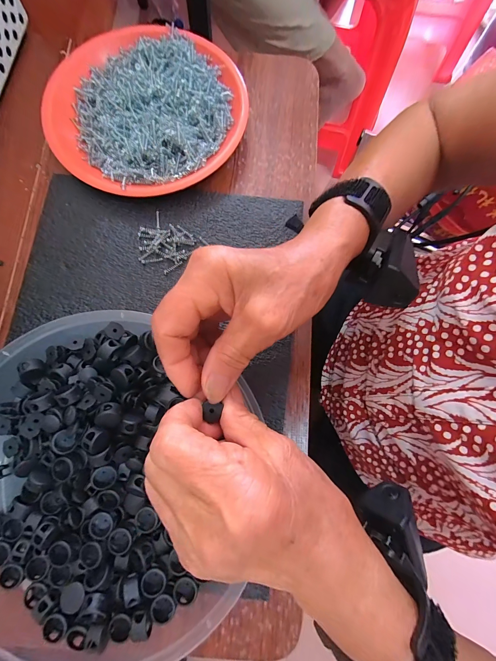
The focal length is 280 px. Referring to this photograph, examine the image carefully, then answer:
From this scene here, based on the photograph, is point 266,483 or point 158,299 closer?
point 266,483

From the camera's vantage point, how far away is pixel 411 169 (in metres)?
0.213

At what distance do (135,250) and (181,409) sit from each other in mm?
179

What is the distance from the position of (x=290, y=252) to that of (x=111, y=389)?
15.7 centimetres

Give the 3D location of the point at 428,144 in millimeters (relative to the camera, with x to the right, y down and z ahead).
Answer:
(140, -145, 217)

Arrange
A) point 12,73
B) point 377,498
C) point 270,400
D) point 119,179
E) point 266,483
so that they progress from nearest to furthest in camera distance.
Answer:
point 266,483, point 377,498, point 270,400, point 119,179, point 12,73

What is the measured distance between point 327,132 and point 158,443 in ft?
2.985

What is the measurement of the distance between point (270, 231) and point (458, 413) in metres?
0.215

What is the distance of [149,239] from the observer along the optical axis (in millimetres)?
262

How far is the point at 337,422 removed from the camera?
0.333m

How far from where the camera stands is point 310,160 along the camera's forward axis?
302 millimetres

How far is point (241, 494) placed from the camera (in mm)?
106

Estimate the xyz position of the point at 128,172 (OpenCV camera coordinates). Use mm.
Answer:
(-112, -150, 263)

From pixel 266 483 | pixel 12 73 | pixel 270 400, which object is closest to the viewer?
pixel 266 483

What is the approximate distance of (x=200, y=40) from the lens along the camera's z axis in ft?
0.945

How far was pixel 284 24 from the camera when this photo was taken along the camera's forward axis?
1.625 feet

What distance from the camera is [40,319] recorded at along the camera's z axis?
0.248 metres

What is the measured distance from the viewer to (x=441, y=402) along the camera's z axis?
212 mm

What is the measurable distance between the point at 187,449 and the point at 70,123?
34.0 centimetres

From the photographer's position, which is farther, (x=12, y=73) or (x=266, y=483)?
(x=12, y=73)

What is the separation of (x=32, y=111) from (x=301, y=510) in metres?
0.461

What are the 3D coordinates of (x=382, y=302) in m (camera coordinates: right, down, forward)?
(0.099, -0.021, 0.206)

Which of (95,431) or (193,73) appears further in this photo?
(193,73)
